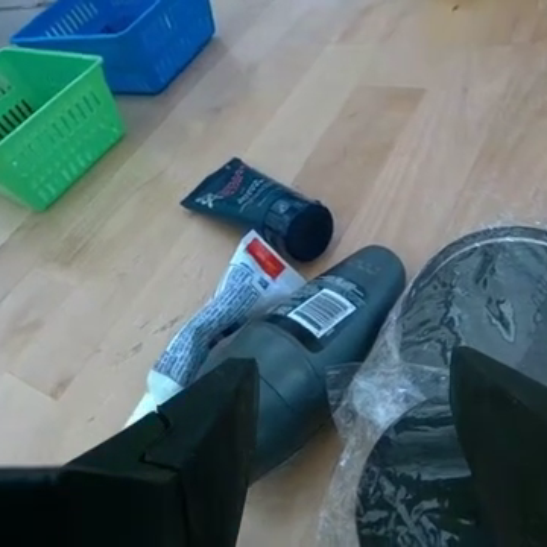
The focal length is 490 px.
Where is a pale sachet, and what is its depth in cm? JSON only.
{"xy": [222, 310], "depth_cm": 21.0}
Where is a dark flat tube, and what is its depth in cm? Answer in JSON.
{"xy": [257, 205], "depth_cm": 24.3}
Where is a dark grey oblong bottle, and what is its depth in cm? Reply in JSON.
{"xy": [309, 342], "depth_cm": 17.9}
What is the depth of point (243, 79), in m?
0.375
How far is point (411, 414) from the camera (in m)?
0.158
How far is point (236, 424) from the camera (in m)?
0.082
